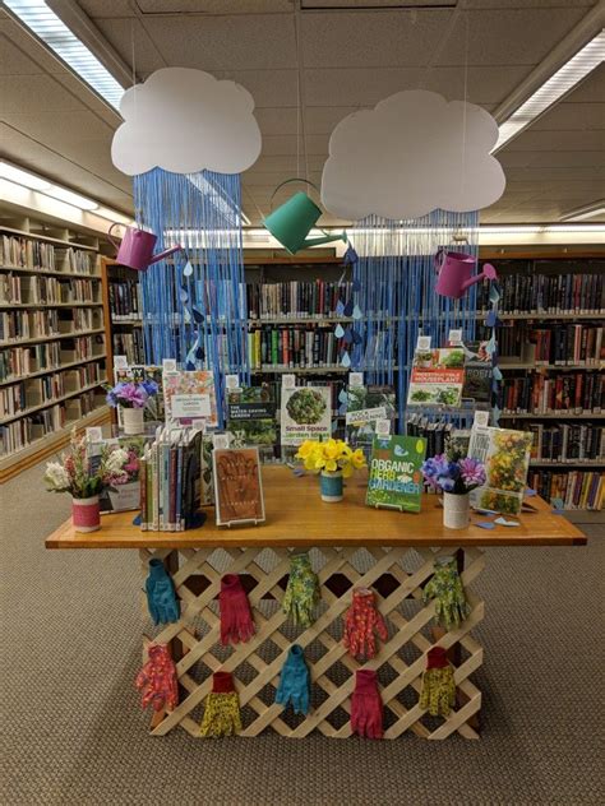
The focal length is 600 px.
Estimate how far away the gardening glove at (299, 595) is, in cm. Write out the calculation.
Edges: (308, 553), (297, 625)
Real size: about 23.3 cm
Apparent size = sqrt((308 - 297)^2 + (625 - 553)^2) = 73 px
Depth = focal length * real size / apparent size = 600 * 23.3 / 73 = 191.5 cm
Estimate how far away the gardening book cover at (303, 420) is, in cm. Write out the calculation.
Edges: (296, 386), (296, 447)
Real size: about 23.1 cm
Apparent size = 447 - 386 = 61 px
Depth = focal length * real size / apparent size = 600 * 23.1 / 61 = 227.2 cm
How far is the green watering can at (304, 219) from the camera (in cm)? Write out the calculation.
Edges: (284, 181), (327, 244)
Real size: about 25.9 cm
Apparent size = sqrt((327 - 284)^2 + (244 - 181)^2) = 76 px
Depth = focal length * real size / apparent size = 600 * 25.9 / 76 = 204.5 cm
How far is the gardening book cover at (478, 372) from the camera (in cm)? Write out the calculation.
Edges: (480, 342), (480, 402)
Real size: about 24.8 cm
Apparent size = 402 - 342 = 60 px
Depth = focal length * real size / apparent size = 600 * 24.8 / 60 = 248.0 cm
